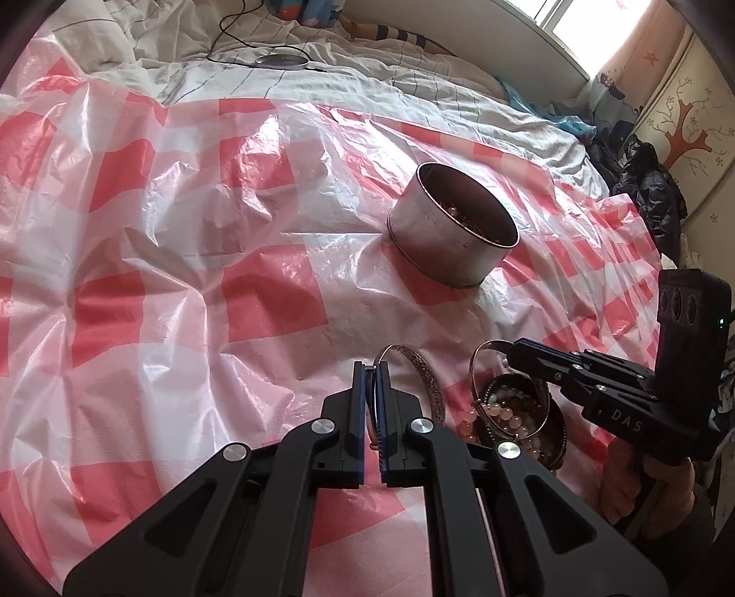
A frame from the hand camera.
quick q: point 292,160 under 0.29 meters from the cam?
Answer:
Yes
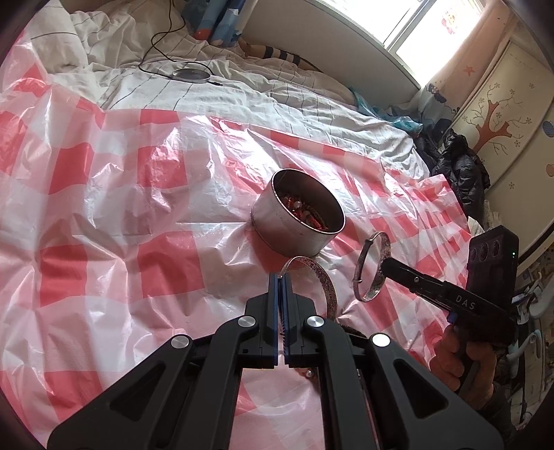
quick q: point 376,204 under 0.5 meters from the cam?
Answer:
Yes
